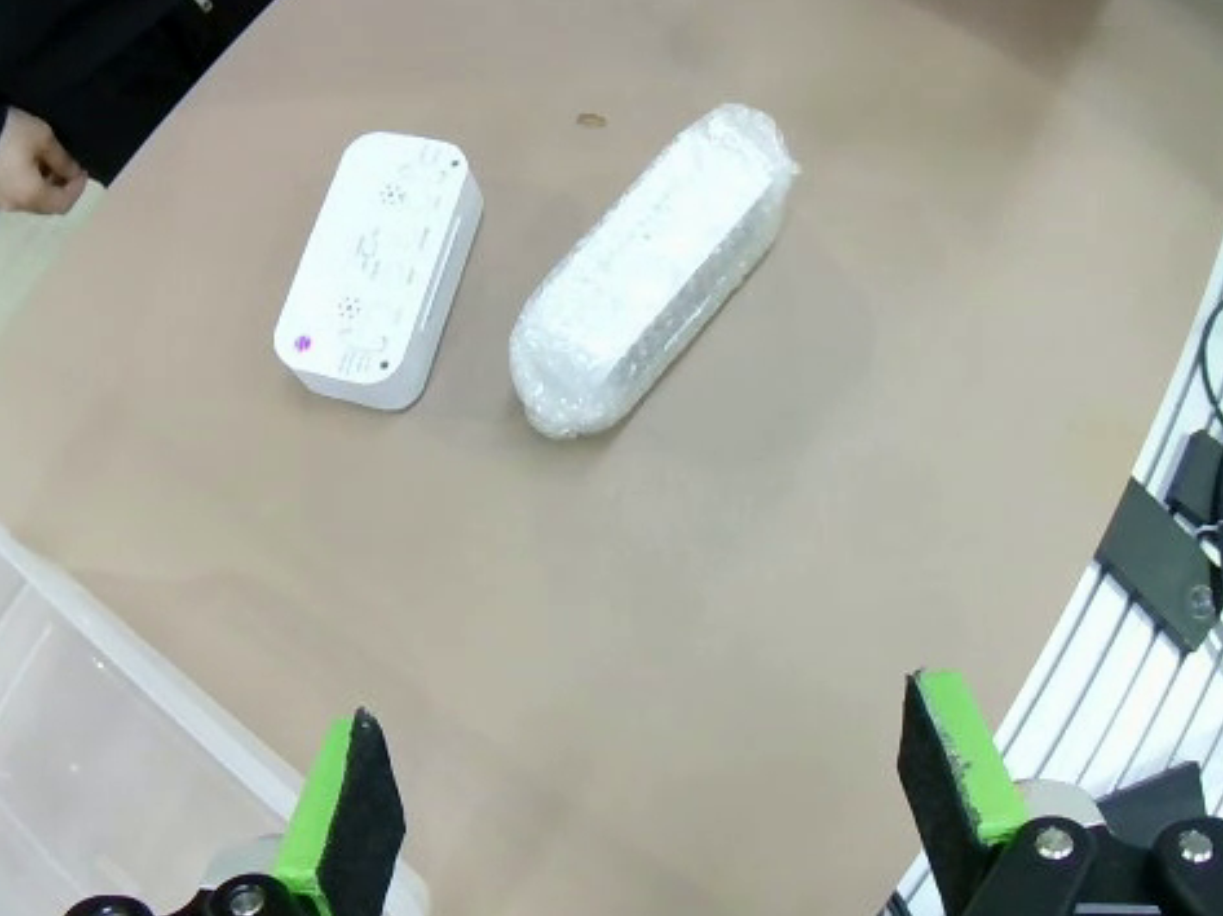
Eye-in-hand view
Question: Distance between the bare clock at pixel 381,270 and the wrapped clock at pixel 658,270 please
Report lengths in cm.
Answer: 13.8 cm

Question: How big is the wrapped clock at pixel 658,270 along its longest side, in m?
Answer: 0.181 m

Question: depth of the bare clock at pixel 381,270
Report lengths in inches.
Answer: 17.5 in

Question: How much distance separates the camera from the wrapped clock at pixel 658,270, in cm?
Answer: 40.4 cm

